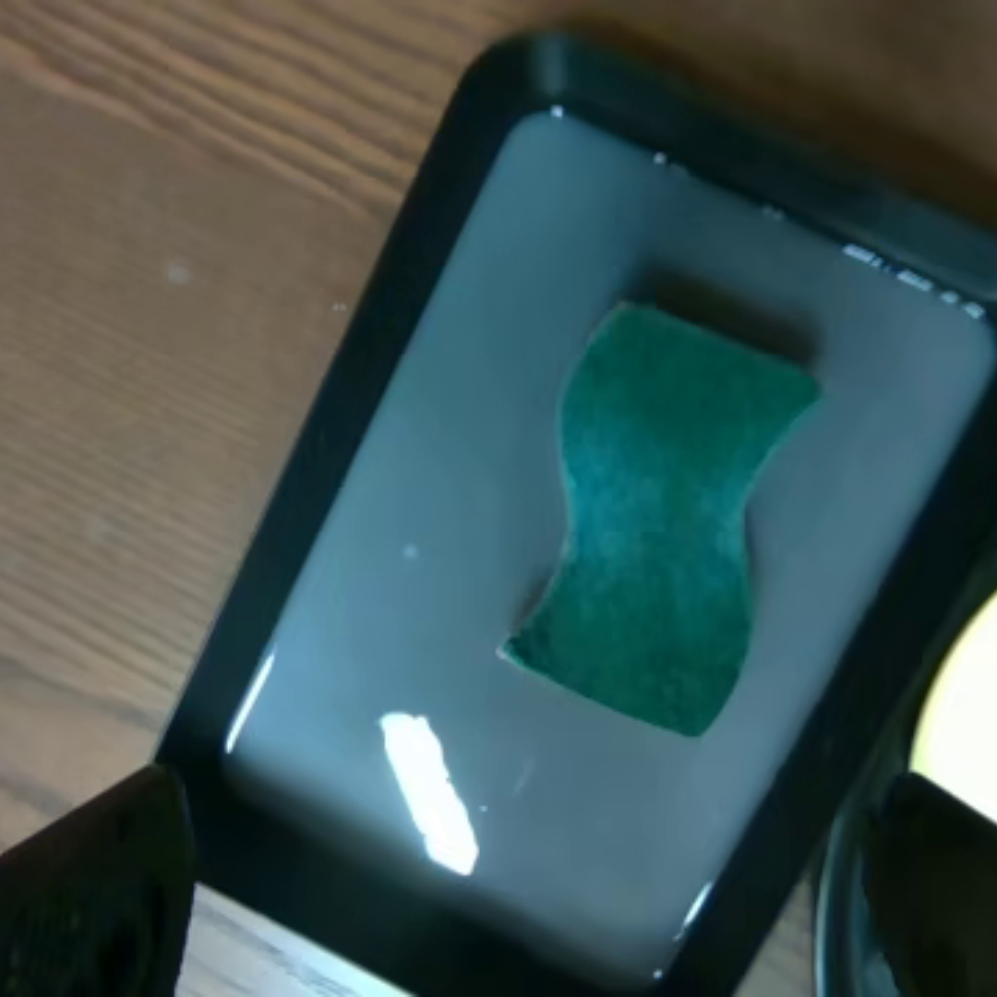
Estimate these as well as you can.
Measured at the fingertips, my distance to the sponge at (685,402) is 6.9 in.
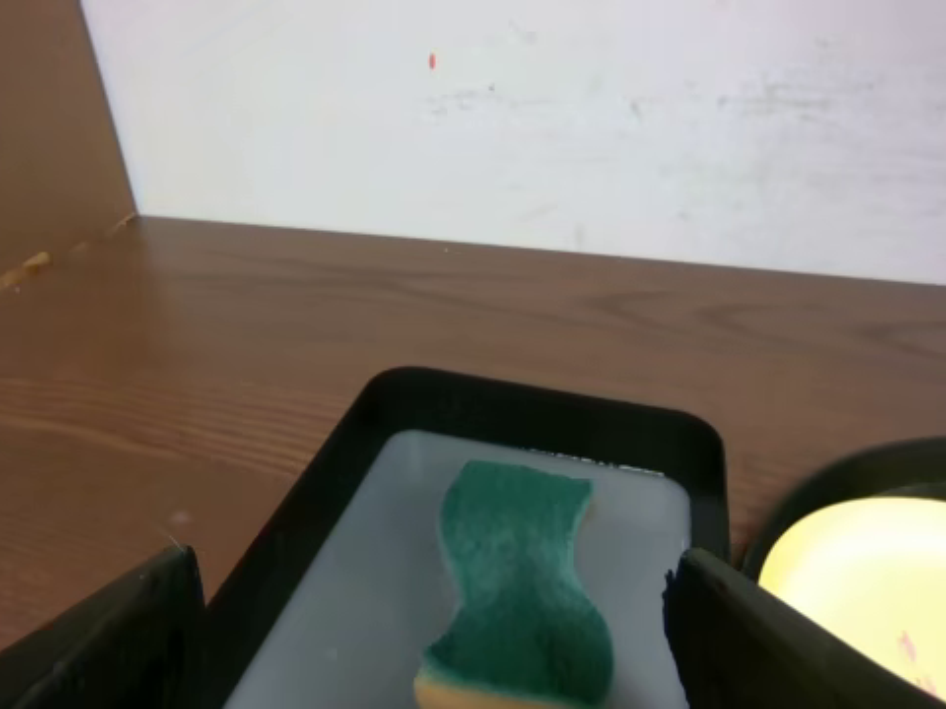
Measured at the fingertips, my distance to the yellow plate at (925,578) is 11.6 in.
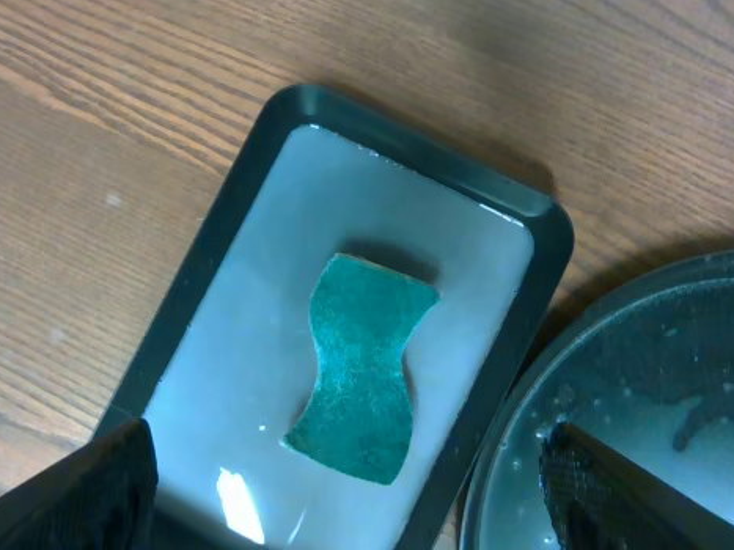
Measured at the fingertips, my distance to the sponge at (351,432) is 7.4 in.
